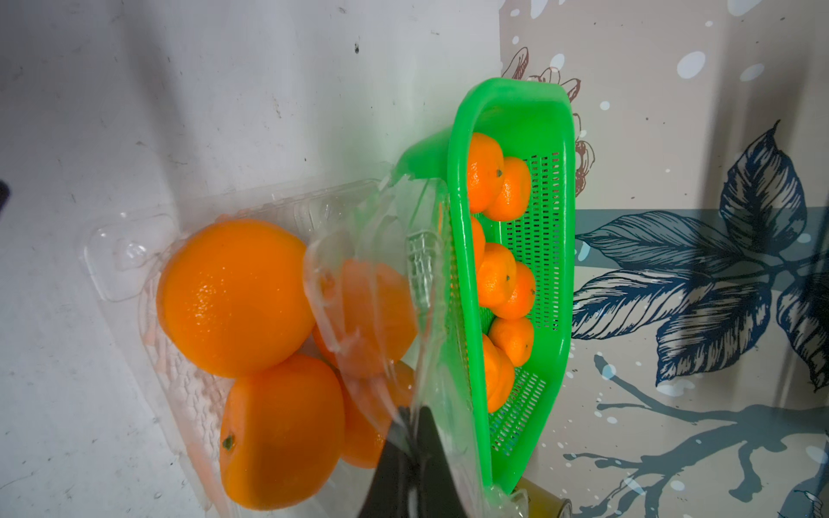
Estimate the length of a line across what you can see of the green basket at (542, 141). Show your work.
Real span ≈ 30.0 cm
Edges: (482, 477), (485, 81)
Span in the image = √((485 − 482)² + (477 − 81)²) = 396 px
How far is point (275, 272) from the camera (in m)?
0.141
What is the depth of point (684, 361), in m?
0.408
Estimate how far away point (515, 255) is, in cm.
43.4
